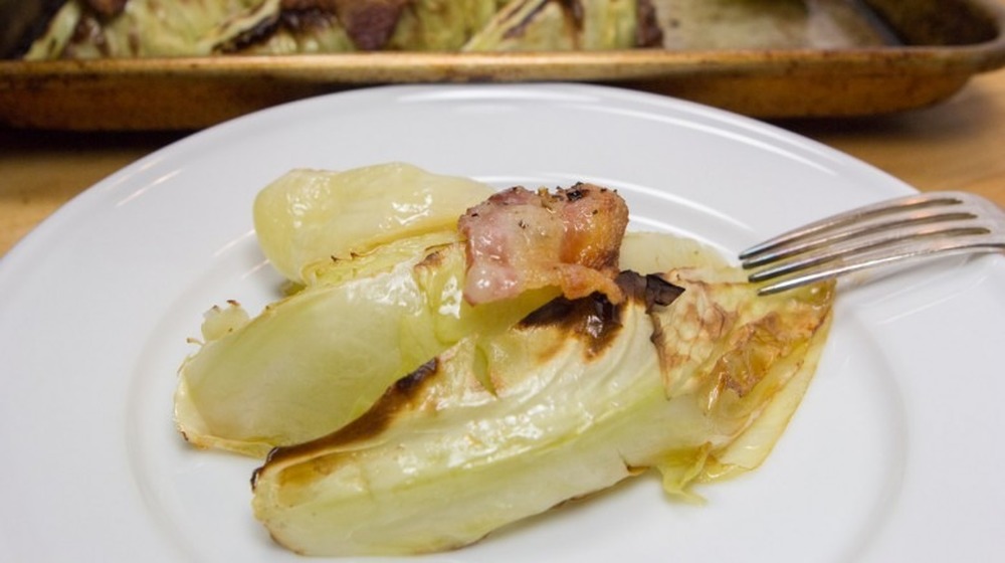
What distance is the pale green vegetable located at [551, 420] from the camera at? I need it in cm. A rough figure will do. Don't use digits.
Twenty-six centimetres
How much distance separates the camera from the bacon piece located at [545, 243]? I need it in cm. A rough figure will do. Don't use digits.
Twenty-eight centimetres
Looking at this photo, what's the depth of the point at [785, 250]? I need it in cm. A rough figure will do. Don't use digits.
Thirty-two centimetres
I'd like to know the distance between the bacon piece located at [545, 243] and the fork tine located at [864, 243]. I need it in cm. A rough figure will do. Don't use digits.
Nine centimetres
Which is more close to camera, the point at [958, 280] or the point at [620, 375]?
The point at [620, 375]
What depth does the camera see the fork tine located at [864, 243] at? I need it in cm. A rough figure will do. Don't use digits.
Thirty-two centimetres
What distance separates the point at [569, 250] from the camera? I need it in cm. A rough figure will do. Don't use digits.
Twenty-eight centimetres
